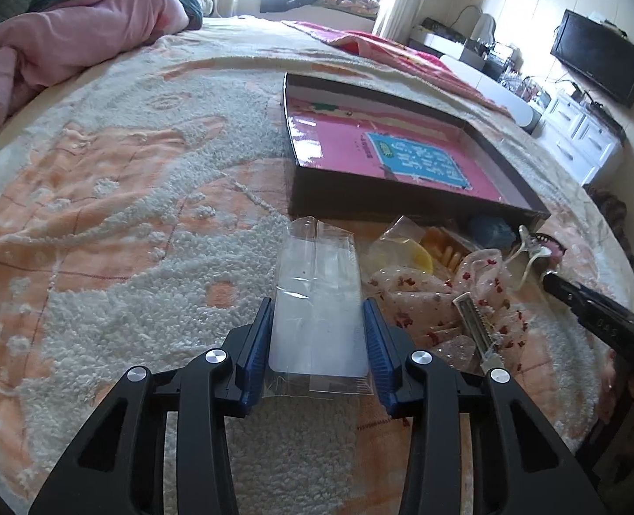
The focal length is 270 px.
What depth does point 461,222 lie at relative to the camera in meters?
0.208

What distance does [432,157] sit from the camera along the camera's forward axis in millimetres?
289

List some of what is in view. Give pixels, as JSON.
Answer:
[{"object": "clear plastic bag", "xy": [317, 294]}]

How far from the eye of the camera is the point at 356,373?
9.5cm

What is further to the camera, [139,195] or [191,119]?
[191,119]

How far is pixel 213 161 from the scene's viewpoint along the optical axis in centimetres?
20.2

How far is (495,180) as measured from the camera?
311mm

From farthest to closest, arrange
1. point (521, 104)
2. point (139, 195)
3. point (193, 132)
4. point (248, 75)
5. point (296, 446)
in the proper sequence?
point (521, 104)
point (248, 75)
point (193, 132)
point (139, 195)
point (296, 446)

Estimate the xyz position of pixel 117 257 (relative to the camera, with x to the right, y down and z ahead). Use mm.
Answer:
(-115, 2, 125)

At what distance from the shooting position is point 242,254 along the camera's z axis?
5.75 inches

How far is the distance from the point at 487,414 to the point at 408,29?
3.225 m

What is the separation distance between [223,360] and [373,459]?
0.082 m

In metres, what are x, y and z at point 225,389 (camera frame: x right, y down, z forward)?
(-0.026, 0.038, 0.066)

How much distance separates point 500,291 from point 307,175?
0.131 m

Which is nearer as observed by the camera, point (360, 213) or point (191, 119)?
point (360, 213)

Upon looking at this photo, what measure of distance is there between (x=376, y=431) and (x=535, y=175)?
57.1 centimetres

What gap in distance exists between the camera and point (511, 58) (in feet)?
4.337

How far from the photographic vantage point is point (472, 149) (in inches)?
13.83
